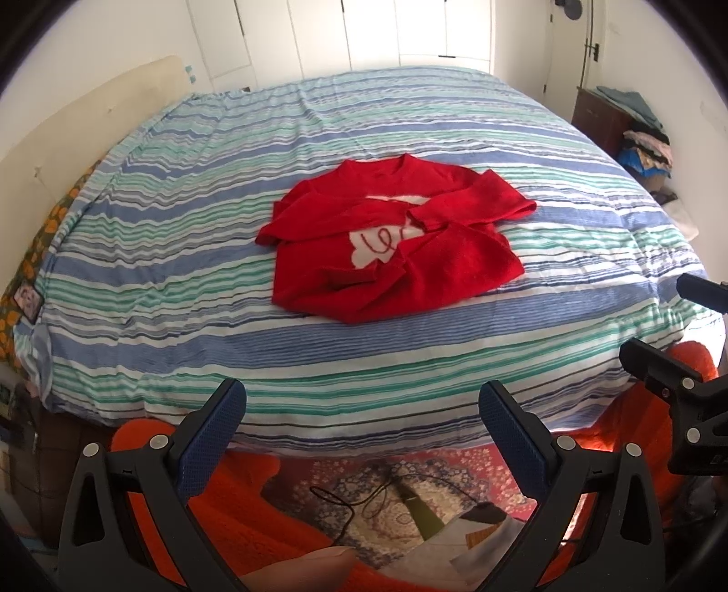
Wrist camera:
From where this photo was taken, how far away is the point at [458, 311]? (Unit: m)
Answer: Around 0.283 m.
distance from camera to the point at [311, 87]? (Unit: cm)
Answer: It's about 94.9 cm away.
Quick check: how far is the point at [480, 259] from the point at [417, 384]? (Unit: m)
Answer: That's roughly 0.172 m.
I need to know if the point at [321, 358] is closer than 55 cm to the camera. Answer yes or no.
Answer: yes
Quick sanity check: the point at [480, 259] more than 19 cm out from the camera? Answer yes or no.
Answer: yes
